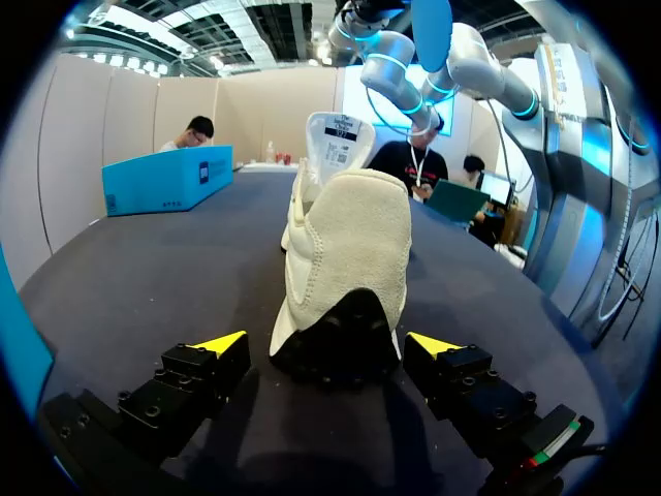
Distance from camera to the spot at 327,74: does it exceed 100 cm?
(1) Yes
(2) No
(1)
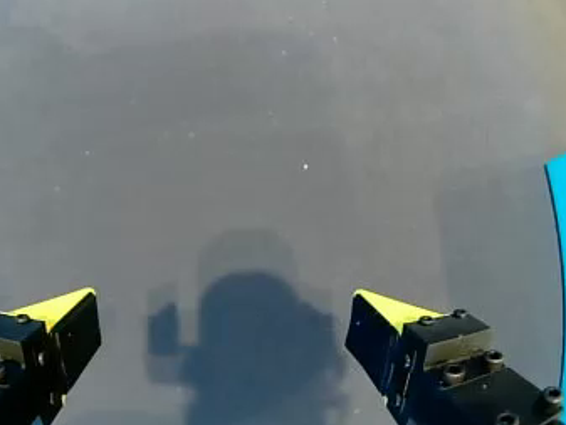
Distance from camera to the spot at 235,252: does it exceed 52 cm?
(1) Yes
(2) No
(2)
